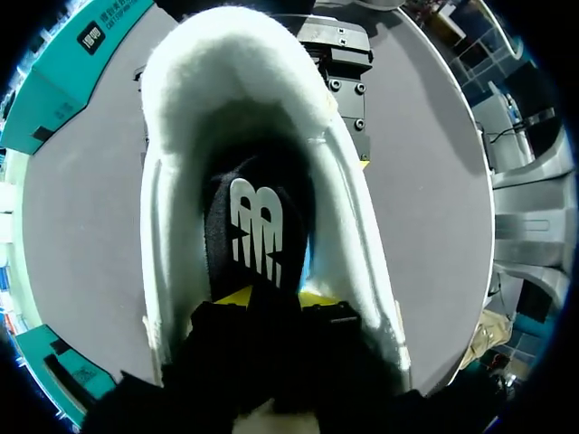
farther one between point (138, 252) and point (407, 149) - Point (407, 149)
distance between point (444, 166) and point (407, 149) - 2.5 inches
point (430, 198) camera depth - 6.0 inches
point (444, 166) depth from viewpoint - 6.1 inches
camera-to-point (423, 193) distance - 5.9 inches
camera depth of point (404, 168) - 5.9 inches
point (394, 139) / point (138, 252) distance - 10.1 inches
